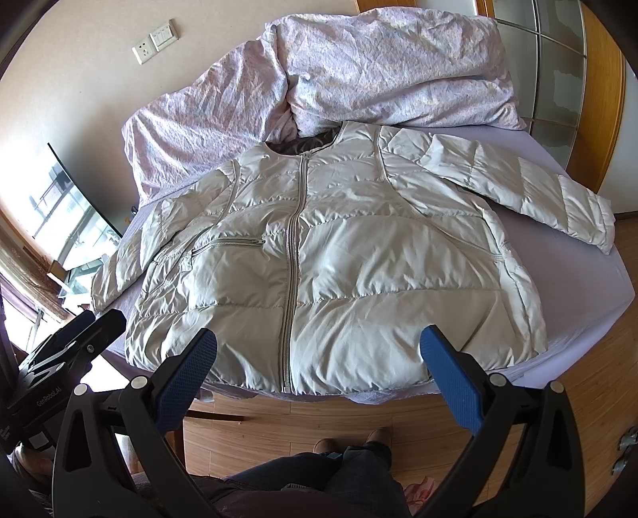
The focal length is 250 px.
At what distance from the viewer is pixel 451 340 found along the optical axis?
177mm

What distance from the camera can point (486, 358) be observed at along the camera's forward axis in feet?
0.529

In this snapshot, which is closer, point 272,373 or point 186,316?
point 272,373

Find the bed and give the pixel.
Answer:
(577,287)

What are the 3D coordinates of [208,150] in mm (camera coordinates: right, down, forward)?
(-293, -294, 569)

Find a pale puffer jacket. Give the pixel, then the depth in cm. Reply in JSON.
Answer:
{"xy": [335, 255], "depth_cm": 26.4}

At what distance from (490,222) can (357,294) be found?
6.95 inches

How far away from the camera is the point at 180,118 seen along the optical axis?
0.511 meters

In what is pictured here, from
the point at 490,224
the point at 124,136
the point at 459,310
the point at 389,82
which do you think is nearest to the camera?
the point at 459,310

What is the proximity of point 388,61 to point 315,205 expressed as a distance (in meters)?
0.396

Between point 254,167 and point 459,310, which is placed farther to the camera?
point 254,167

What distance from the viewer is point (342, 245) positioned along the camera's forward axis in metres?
0.262

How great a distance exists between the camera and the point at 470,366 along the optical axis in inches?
2.75

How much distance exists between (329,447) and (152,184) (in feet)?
3.639

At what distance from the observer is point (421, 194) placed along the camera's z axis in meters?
0.292

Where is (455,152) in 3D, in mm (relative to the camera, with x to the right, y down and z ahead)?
(218, -170, 318)

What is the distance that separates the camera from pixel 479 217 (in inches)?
9.47

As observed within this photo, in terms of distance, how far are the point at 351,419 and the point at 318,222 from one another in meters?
0.865

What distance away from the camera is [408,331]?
0.190m
